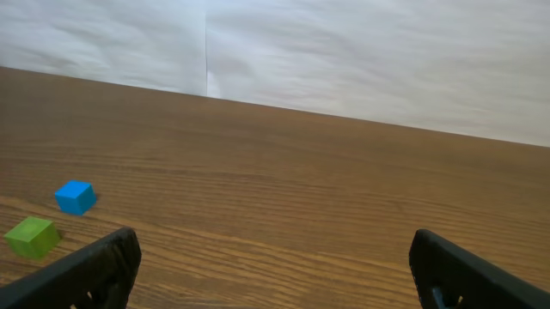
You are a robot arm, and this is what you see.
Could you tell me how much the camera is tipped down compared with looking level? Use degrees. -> 32 degrees
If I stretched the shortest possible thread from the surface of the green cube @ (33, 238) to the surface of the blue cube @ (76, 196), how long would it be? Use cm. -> 4 centimeters
